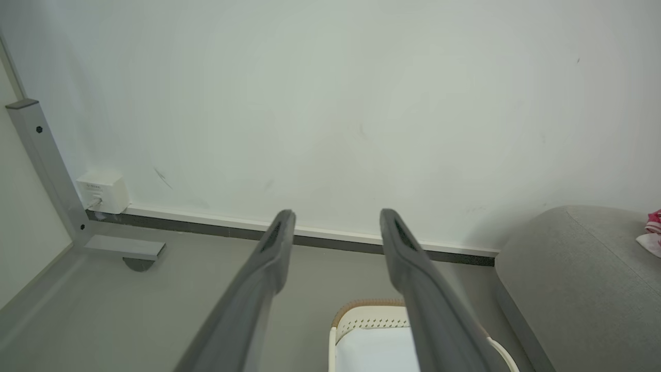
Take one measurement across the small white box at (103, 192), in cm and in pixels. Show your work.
True size ~ 10.5 cm
Edge pixels: (103, 171), (103, 212)
Apparent size = 212 - 171 = 41 px
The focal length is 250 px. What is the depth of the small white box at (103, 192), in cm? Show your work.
Depth = focal length * true size / apparent size = 250 * 10.5 / 41 = 64.0 cm
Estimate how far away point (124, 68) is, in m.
0.493
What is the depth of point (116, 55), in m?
0.479
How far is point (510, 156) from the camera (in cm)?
61.3
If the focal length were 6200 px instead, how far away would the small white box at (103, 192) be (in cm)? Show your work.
Depth = focal length * true size / apparent size = 6200 * 10.5 / 41 = 1587.8 cm
